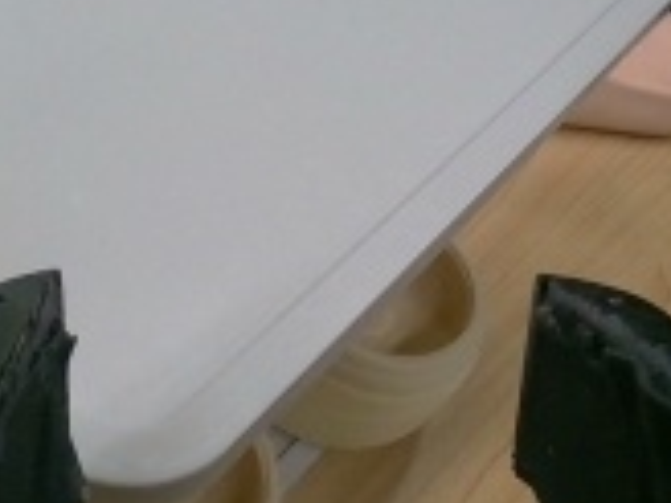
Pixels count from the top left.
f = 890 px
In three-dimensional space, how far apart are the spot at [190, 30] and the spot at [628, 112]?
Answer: 35cm
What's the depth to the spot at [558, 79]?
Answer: 22cm
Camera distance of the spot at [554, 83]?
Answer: 21cm
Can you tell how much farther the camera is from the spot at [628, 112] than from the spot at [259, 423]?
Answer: 35cm
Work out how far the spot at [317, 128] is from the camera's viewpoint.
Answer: 18cm
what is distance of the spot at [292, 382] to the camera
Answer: 14cm
